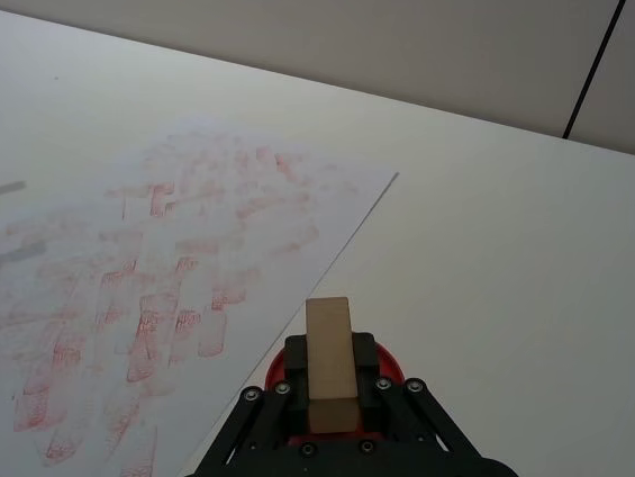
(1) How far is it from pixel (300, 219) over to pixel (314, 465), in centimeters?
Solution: ~21.0 centimeters
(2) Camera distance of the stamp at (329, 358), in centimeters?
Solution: I'd estimate 15.7 centimeters.
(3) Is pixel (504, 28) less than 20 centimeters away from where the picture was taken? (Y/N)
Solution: N
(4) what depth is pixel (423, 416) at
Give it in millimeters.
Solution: The depth is 134 millimeters.
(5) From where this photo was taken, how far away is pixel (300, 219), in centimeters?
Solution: It's roughly 30.3 centimeters from the lens.
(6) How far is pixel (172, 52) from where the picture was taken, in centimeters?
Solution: Its depth is about 55.6 centimeters.
